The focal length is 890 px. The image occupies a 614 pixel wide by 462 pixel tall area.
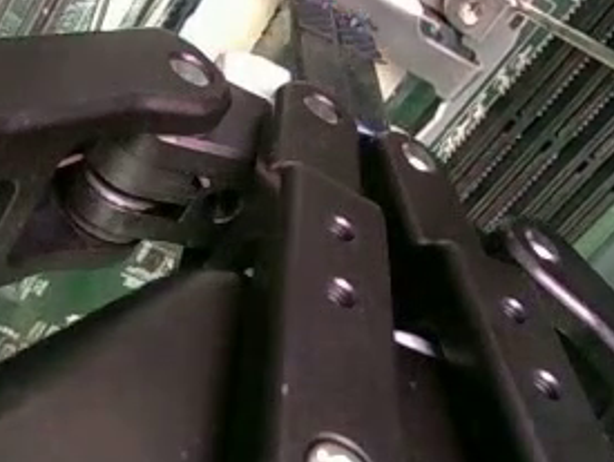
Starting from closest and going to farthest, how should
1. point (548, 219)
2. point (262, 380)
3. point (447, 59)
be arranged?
point (262, 380), point (447, 59), point (548, 219)

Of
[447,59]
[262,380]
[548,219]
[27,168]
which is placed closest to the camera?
[262,380]

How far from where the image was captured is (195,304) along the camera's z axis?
3.30 inches

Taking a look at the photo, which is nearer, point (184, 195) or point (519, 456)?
point (519, 456)

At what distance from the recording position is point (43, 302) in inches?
8.64

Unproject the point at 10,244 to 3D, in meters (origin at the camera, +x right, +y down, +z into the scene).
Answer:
(-0.033, 0.002, 0.098)

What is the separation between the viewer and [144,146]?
0.346ft

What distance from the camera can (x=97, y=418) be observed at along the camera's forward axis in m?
0.068

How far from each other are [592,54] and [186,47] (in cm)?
8.7

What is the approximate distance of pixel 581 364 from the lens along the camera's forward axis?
114 millimetres

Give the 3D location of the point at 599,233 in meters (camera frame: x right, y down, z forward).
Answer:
(0.067, 0.000, 0.211)

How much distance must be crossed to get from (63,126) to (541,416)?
0.054 metres

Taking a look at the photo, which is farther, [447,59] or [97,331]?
[447,59]

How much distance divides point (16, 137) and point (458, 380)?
0.164 ft

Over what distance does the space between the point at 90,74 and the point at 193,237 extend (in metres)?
0.027

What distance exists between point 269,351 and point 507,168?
135mm

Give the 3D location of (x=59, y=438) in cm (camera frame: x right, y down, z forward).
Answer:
(-1.8, 1.5, 6.4)

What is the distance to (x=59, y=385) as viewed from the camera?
0.068 metres

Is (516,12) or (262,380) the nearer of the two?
(262,380)

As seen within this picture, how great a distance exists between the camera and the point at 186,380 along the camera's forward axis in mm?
76

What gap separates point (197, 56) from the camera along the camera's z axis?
117 millimetres

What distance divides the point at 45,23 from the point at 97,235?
7.9 cm

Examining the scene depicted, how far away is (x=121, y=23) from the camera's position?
0.171m
